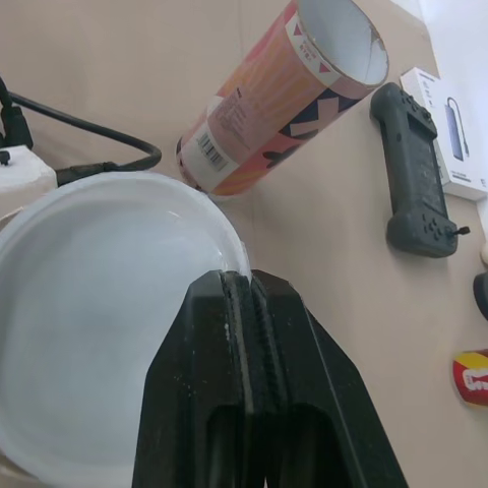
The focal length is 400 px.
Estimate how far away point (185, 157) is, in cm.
30.8
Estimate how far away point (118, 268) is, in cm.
10.7
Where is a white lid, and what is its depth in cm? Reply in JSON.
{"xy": [77, 289], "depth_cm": 10.5}
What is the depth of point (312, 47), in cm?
20.3
